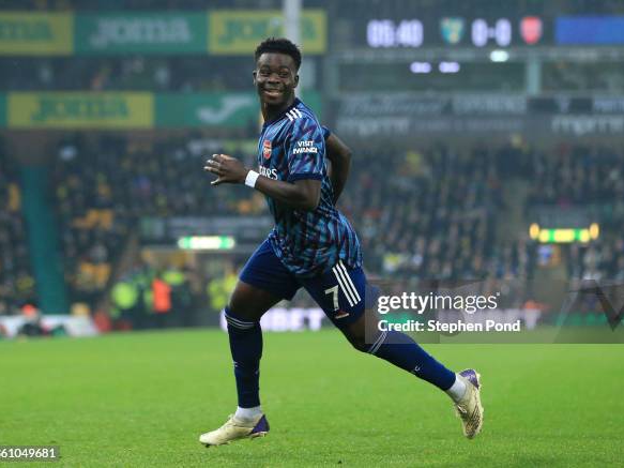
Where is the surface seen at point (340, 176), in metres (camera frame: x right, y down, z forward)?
(0.16, -0.33, 6.99)

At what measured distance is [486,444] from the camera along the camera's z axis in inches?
278

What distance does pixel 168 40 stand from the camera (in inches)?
1365

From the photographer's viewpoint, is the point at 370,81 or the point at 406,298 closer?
the point at 406,298

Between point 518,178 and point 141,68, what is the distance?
11473 mm

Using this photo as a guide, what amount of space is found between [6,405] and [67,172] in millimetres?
25059

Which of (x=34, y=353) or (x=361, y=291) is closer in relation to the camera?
(x=361, y=291)

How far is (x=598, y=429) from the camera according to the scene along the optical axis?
25.3 feet

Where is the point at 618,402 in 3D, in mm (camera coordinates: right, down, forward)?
(2362, 1297, 9488)

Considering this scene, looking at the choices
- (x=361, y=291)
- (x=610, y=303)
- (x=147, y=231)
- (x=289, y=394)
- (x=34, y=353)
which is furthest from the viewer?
(x=147, y=231)

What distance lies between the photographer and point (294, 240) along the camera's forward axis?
6.52 metres

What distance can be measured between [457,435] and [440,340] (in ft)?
2.15

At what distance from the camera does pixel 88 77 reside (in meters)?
35.7

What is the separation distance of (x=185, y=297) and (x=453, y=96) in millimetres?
10221

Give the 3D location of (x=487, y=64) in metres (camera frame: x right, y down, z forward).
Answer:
(4.80, -4.63, 33.62)

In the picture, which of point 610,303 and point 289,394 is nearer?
point 610,303

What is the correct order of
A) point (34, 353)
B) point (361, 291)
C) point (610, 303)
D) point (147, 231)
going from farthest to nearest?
point (147, 231) > point (34, 353) > point (610, 303) > point (361, 291)

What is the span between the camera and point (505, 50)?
32.9 meters

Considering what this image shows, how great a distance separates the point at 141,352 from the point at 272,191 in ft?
39.8

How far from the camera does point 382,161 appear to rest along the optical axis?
34948mm

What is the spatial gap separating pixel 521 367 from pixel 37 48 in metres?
23.8

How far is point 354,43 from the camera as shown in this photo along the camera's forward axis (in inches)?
1328

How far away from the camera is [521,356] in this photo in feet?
52.2
